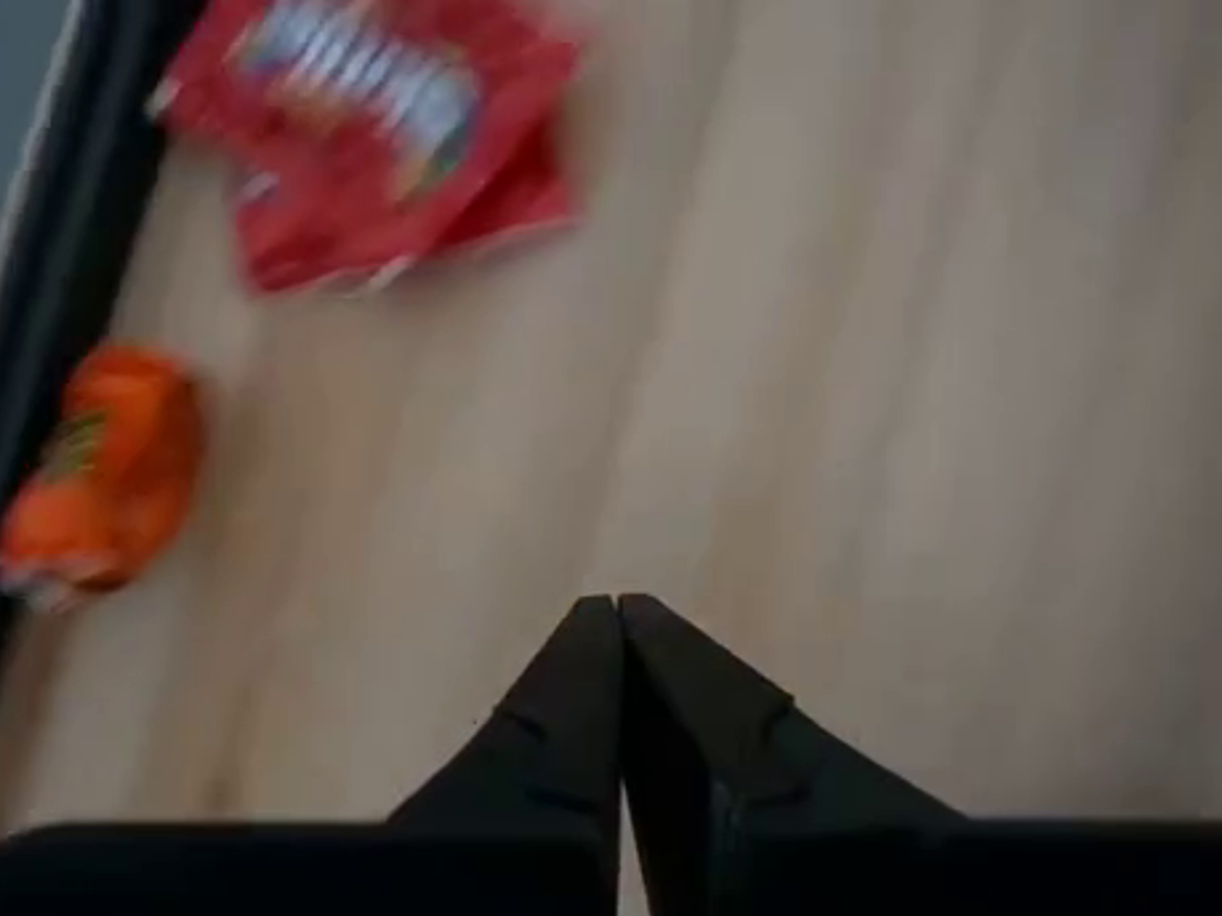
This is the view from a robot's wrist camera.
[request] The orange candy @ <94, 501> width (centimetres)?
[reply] That'd be about 3.4 cm.
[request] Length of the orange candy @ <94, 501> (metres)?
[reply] I'd guess 0.061 m.
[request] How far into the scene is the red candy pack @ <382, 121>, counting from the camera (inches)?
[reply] It's about 7.5 in away.
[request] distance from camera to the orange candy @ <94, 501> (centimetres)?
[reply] 18.9 cm from the camera.
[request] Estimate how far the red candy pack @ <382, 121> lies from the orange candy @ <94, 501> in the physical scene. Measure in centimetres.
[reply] 10.5 cm or so.
